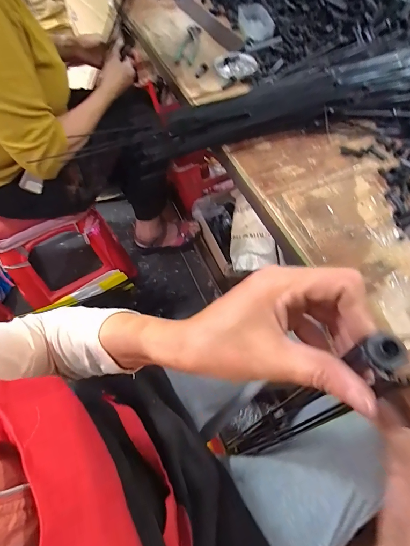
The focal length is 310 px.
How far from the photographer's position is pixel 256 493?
42.1cm

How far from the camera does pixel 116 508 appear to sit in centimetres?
23.0

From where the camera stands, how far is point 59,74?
59.0 cm

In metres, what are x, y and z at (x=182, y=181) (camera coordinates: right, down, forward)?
(-0.074, -0.295, 0.982)

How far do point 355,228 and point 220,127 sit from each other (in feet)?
0.87

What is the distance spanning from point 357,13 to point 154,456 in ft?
3.07

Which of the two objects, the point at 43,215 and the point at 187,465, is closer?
the point at 187,465

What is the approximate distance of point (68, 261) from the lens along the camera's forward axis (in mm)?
1341

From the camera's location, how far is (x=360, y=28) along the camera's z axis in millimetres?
651

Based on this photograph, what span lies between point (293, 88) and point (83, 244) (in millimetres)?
1047

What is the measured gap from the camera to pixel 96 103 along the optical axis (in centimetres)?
64.3

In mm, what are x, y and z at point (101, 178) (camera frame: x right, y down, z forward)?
(-260, -238, 764)

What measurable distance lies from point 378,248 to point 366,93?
302 millimetres

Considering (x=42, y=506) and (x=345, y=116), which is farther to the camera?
(x=345, y=116)

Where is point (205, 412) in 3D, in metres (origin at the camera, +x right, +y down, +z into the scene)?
(0.000, 0.206, 0.470)

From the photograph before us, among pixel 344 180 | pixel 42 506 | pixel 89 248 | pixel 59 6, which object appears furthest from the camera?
pixel 59 6

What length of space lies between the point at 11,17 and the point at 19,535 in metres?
0.65

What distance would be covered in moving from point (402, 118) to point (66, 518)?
2.354ft

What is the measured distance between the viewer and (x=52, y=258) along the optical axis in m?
1.32

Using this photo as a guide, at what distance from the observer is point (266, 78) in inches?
24.97

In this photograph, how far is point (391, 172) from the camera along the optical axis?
51.2 centimetres

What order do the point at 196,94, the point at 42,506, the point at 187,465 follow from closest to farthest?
1. the point at 42,506
2. the point at 187,465
3. the point at 196,94

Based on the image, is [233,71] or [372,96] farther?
[233,71]
